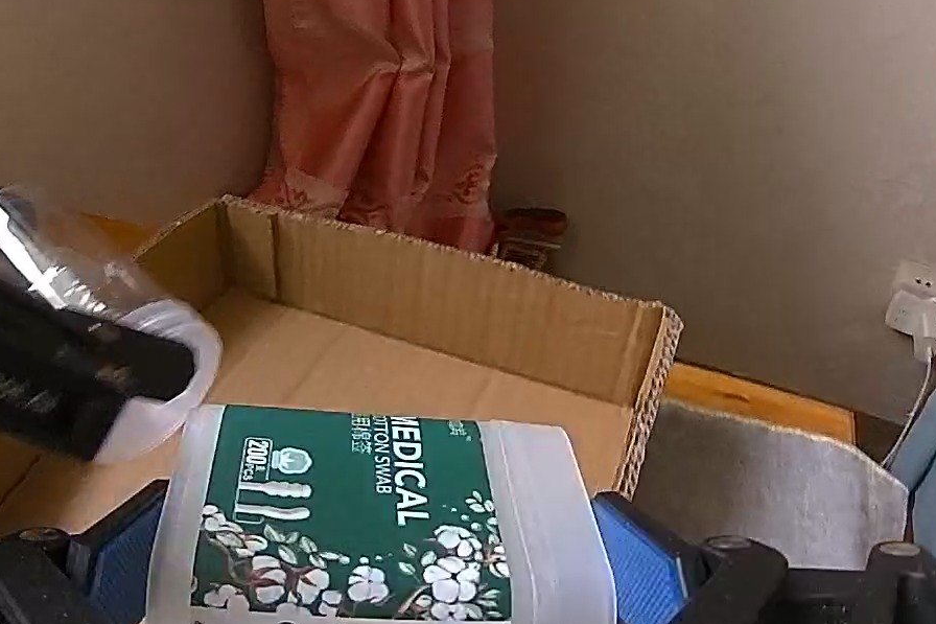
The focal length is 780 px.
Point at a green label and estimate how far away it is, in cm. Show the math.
Location: (330, 513)
Endpoints: (205, 506), (497, 525)
Apparent size = sqrt((497 - 205)^2 + (525 - 506)^2) = 293 px
Physical size: about 4.8 cm
Depth = focal length * physical size / apparent size = 780 * 4.8 / 293 = 12.8 cm
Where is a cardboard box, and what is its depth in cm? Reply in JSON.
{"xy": [330, 315], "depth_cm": 43.0}
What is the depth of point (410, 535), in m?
0.121
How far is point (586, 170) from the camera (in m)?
1.061
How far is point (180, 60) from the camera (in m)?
0.724
